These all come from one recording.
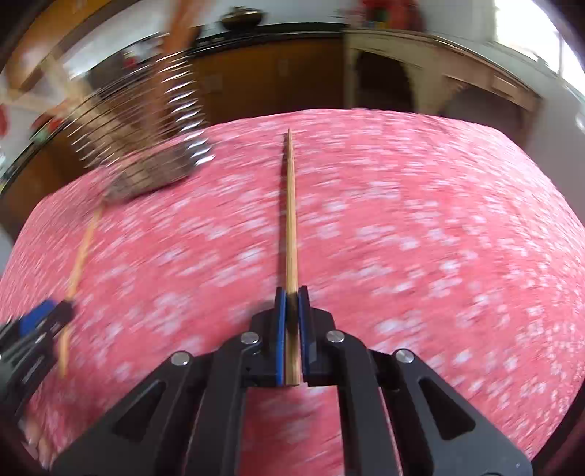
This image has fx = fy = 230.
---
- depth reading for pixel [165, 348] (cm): 10.8
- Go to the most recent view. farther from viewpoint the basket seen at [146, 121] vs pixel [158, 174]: pixel [158, 174]
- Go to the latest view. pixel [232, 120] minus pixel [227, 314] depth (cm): 104.1
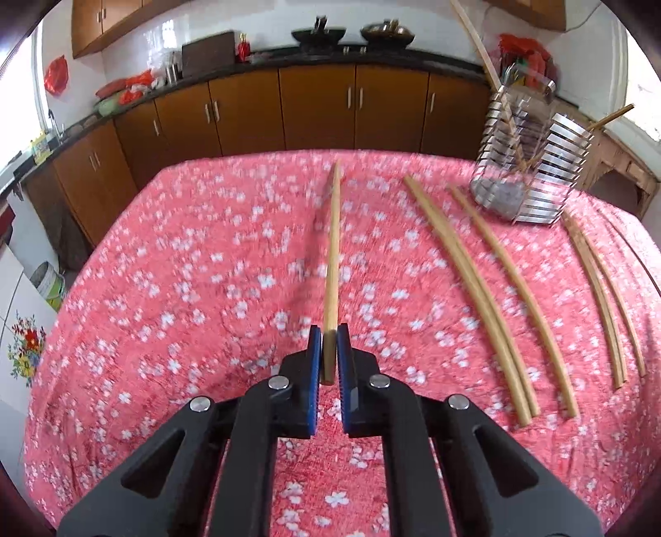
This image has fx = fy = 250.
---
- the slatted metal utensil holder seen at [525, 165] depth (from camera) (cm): 17.9
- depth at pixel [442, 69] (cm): 86.8
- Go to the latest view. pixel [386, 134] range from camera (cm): 117.6
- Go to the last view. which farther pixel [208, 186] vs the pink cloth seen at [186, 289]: pixel [208, 186]
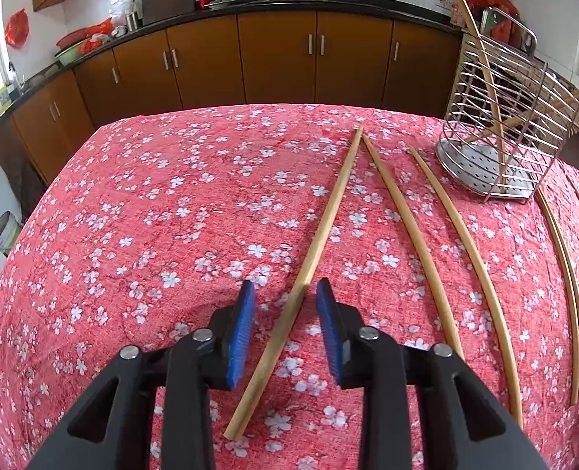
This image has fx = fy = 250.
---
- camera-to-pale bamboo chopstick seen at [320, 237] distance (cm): 14.5
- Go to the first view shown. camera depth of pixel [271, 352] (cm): 7.5
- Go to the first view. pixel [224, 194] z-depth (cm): 18.9
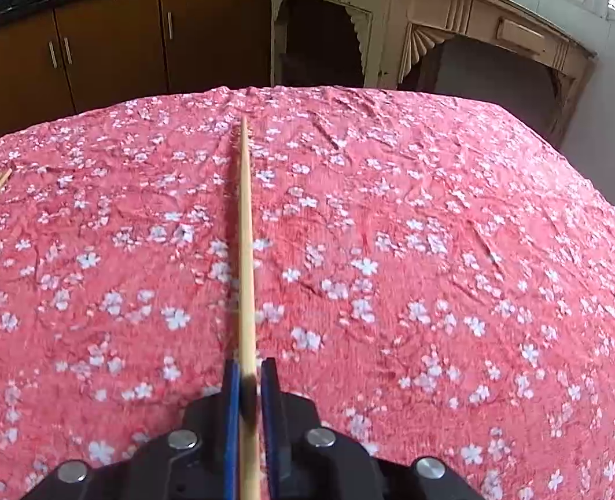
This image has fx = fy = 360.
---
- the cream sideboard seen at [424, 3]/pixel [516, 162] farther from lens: cream sideboard seen at [424, 3]
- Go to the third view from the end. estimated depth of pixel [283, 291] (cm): 16.4
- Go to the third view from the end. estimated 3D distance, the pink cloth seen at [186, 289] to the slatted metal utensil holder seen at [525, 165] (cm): 31.7
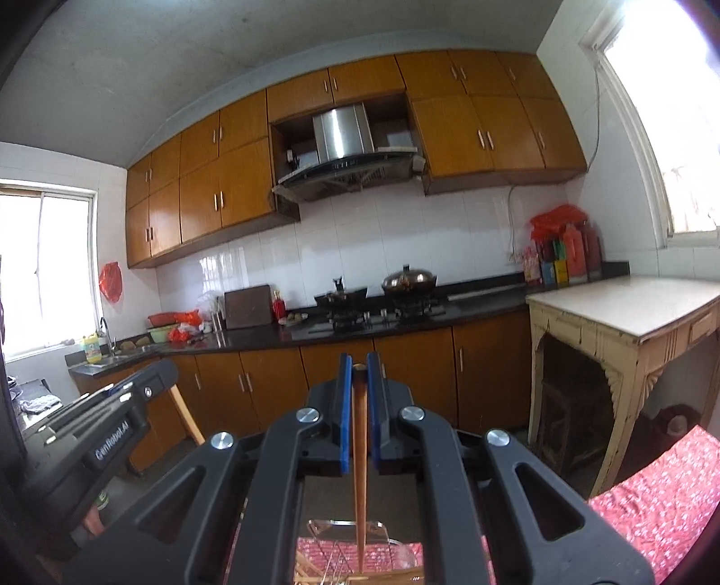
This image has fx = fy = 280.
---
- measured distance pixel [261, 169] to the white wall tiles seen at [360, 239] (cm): 77.7
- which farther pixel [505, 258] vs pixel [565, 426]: pixel [505, 258]
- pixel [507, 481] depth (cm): 4.9
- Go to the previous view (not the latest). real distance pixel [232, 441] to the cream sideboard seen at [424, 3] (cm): 69.9
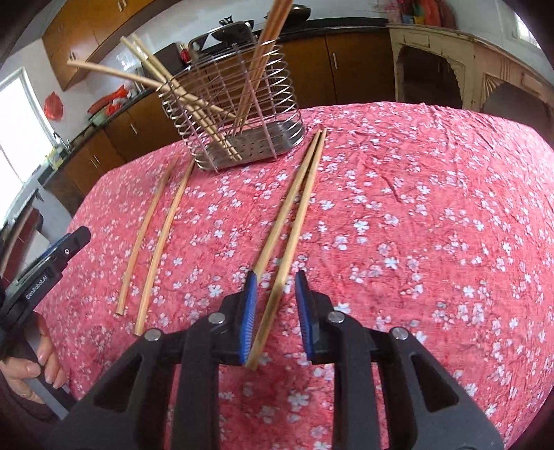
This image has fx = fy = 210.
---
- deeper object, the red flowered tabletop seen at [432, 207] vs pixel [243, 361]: red flowered tabletop seen at [432, 207]
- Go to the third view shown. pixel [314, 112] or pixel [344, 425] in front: pixel [344, 425]
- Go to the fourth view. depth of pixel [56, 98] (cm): 97.1
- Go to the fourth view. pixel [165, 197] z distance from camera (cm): 19.5
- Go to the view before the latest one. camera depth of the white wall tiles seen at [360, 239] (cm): 177.5
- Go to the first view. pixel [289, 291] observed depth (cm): 12.4
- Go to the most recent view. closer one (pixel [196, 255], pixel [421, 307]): pixel [421, 307]
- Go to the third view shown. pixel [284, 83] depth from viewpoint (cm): 108.6
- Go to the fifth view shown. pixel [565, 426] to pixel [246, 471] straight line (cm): 116.5
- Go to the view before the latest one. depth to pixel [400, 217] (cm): 172.3
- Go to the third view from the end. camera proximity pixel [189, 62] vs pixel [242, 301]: pixel [242, 301]
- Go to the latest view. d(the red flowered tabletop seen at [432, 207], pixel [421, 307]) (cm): 8.6
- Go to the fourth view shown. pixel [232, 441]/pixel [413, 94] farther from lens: pixel [413, 94]
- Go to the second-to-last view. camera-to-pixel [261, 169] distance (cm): 147.1
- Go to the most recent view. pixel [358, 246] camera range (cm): 14.0
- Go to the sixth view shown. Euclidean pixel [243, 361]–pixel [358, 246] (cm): 10.8
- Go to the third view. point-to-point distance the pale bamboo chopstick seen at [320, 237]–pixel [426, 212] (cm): 8.3
